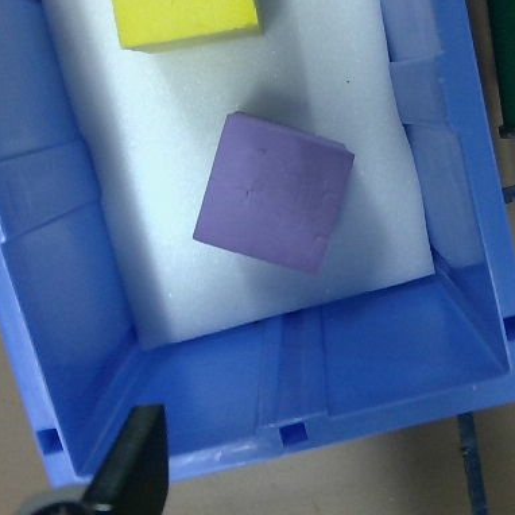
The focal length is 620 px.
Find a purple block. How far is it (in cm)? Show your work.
Position in the image: (275, 192)
Opposite edges: (211, 174), (339, 211)
Span in the image = √((339 − 211)² + (211 − 174)²) = 133 px
Actual span ≈ 6.0 cm
Depth = focal length × actual span ÷ span in the image = 620 × 6.0 ÷ 133 = 28.0 cm
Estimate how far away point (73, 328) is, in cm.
28.2
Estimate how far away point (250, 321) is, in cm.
35.1
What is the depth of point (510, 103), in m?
0.305
